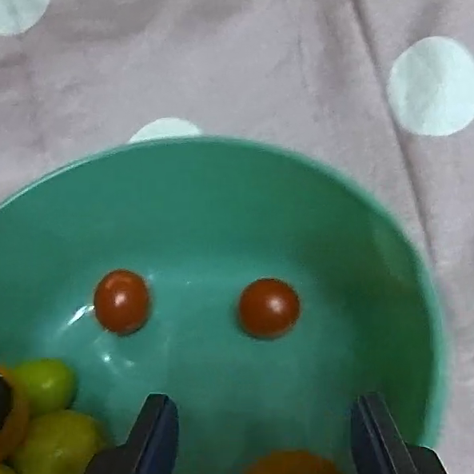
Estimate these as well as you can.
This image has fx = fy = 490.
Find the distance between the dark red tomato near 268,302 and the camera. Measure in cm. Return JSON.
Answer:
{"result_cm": 21.7}
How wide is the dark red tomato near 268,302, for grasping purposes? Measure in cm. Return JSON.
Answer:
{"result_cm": 2.8}
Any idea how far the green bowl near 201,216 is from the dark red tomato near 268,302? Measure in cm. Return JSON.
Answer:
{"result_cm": 5.2}
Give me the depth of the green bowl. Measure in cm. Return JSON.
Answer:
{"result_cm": 22.7}
